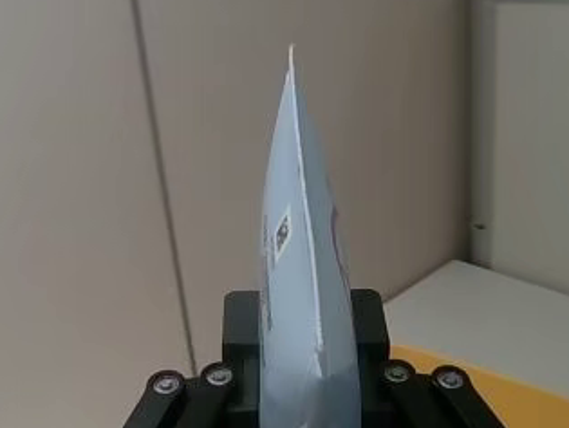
Prompt: What depth would a depth sensor at the camera report for pixel (185, 116)?
Response: Around 56.9 centimetres

Prompt: Straight-line distance, pixel (107, 394) to pixel (94, 344)?
Response: Around 6.0 centimetres

Prompt: In this picture, how far from the camera is pixel (94, 344)?
Response: Around 59.1 centimetres

Prompt: Which one is more distant from the lens: pixel (503, 2) or pixel (129, 74)?
Response: Pixel (503, 2)

